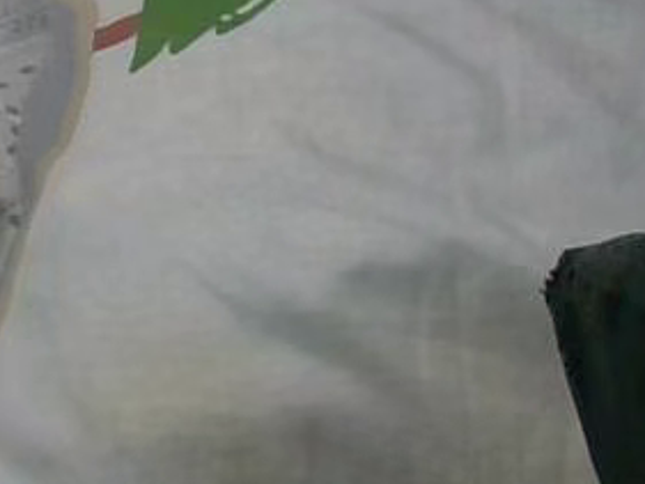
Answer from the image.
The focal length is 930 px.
<question>From this vantage point, how far off is the pillow @ (434, 24)? Answer in m.</question>
<answer>0.221</answer>
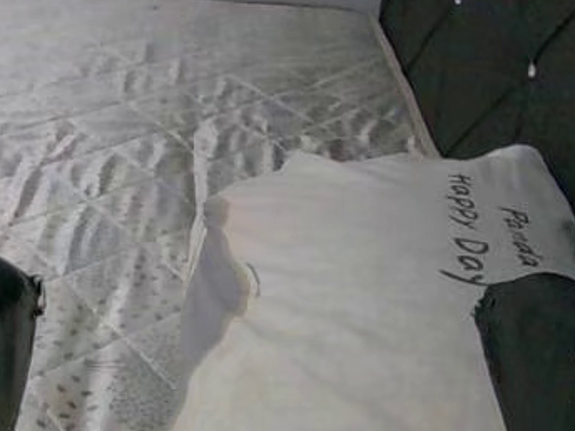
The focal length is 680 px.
<question>From this vantage point, how far off is the pillow @ (376, 368)? Answer in m.</question>
<answer>0.371</answer>
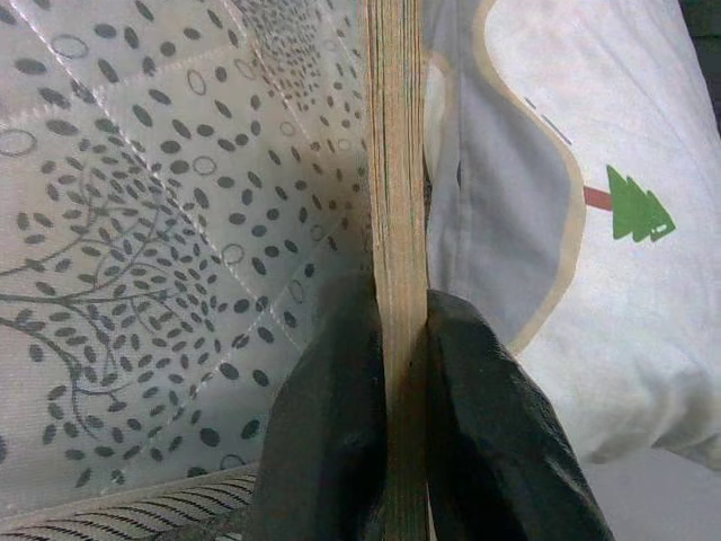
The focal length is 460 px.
<question>From this vantage point, how far off is the point at (379, 67)? Answer in m.</question>
<answer>0.085</answer>
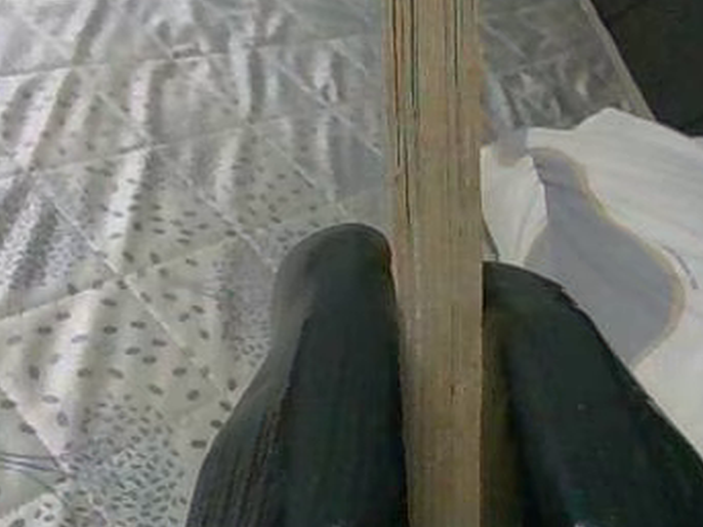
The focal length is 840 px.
<question>From this vantage point, how far off is the thin book @ (429, 140)? Answer in m.</question>
<answer>0.079</answer>
